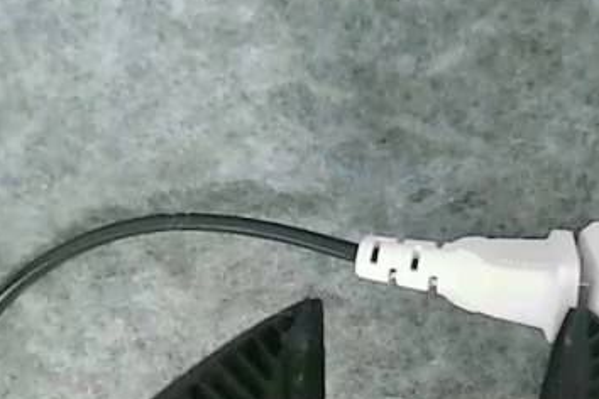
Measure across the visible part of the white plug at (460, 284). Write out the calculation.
Real size: about 3.3 cm
Opposite edges: (393, 284), (576, 284)
Apparent size = 576 - 393 = 183 px
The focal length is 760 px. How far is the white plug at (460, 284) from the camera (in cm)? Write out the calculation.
Distance = focal length * real size / apparent size = 760 * 3.3 / 183 = 13.7 cm
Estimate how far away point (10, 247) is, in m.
0.150
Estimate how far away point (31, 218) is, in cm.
14.8
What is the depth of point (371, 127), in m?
0.140
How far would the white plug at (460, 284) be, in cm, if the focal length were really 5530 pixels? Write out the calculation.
Distance = focal length * real size / apparent size = 5530 * 3.3 / 183 = 99.7 cm
